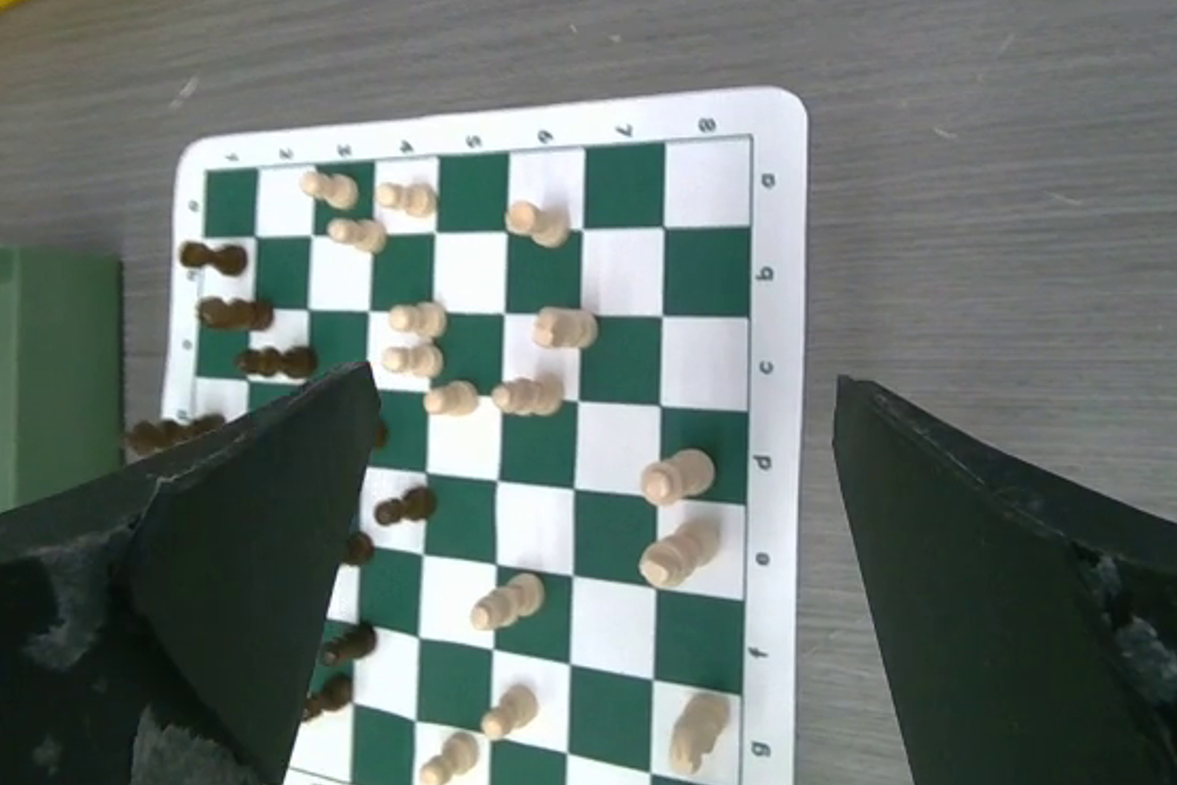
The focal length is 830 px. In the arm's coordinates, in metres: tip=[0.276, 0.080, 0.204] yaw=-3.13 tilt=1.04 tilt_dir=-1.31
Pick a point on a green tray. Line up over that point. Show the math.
Green tray: at (26, 316)
Where the gripper would land: (795, 393)
Gap right in the picture ≈ -0.366 m
Gap up in the picture ≈ 0.035 m
Picture right, in the arm's axes = (cos(yaw), sin(yaw)) = (cos(-3.13), sin(-3.13)) = (-1.000, -0.012)
Picture up, in the arm's axes = (-sin(yaw), cos(yaw)) = (0.012, -1.000)
Move = gap right * picture right + gap up * picture up = -0.366 * (-1.000, -0.012) + 0.035 * (0.012, -1.000) = (0.366, -0.031) m
Goal = tip + move = (0.276, 0.080) + (0.366, -0.031) = (0.642, 0.049) m
Length of the move = sqrt(0.366^2 + (-0.031)^2) = 0.367 m
Lined up before the move (within 0.02 m)? 0.367 >= 0.02, so no
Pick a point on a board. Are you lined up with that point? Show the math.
Board: at (680, 187)
Where the gripper would land: (795, 393)
Gap right in the picture ≈ -0.044 m
Gap up in the picture ≈ 0.085 m
Picture right, in the arm's axes = (cos(yaw), sin(yaw)) = (cos(-3.13), sin(-3.13)) = (-1.000, -0.012)
Picture up, in the arm's axes = (-sin(yaw), cos(yaw)) = (0.012, -1.000)
Move = gap right * picture right + gap up * picture up = -0.044 * (-1.000, -0.012) + 0.085 * (0.012, -1.000) = (0.045, -0.084) m
Goal = tip + move = (0.276, 0.080) + (0.045, -0.084) = (0.321, -0.004) m
Length of the move = sqrt(0.045^2 + (-0.084)^2) = 0.095 m
Lined up (within 0.02 m)? 0.095 >= 0.02, so no
